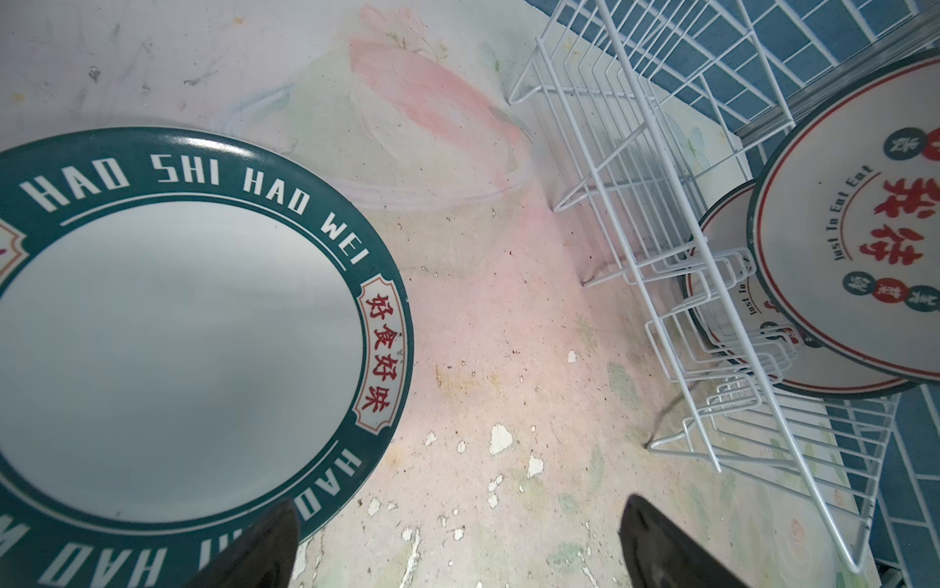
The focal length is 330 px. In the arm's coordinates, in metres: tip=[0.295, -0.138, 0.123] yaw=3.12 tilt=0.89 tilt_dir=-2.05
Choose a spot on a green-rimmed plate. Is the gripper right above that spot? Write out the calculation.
Green-rimmed plate: pixel (177, 331)
Where the gripper would land: (358, 473)
Error right in the picture ≈ -0.091 m
Error up in the picture ≈ 0.062 m
Picture right, in the arm's axes = (cos(yaw), sin(yaw)) = (cos(3.12), sin(3.12)) = (-1.000, 0.022)
Picture up, in the arm's axes = (-sin(yaw), cos(yaw)) = (-0.022, -1.000)
Move = error right * picture right + error up * picture up = -0.091 * (-1.000, 0.022) + 0.062 * (-0.022, -1.000) = (0.090, -0.064) m
Goal = tip + move = (0.295, -0.138) + (0.090, -0.064) = (0.385, -0.202) m
Distance to move = sqrt(0.090^2 + (-0.064)^2) = 0.110 m
Lined up (within 0.02 m)? 0.110 >= 0.02, so no
